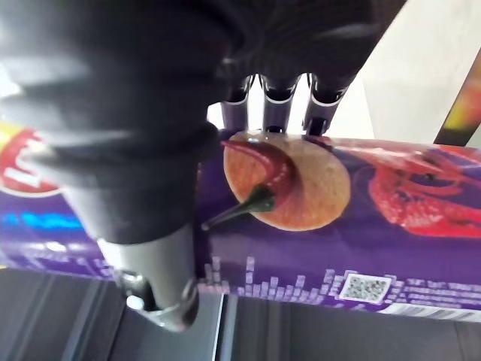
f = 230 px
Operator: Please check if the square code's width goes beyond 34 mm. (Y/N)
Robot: N
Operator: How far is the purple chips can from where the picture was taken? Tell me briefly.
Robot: Around 80 mm.
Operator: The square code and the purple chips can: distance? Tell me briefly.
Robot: About 23 mm.
